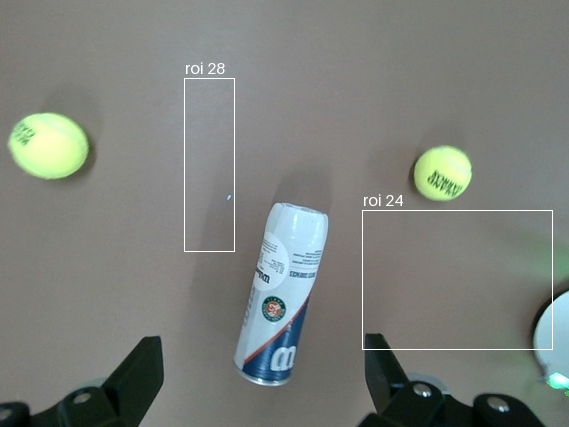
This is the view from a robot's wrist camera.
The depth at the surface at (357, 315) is 49 centimetres.
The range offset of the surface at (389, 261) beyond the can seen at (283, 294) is 9 centimetres.
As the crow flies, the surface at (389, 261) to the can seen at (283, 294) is 18 centimetres.
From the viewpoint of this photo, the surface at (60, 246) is 41 centimetres away.
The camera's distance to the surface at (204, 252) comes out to 44 centimetres.
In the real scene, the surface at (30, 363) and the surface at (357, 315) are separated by 43 centimetres, point to point.
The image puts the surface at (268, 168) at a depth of 44 centimetres.
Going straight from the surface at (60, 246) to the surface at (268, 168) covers 27 centimetres.
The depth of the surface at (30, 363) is 43 centimetres.
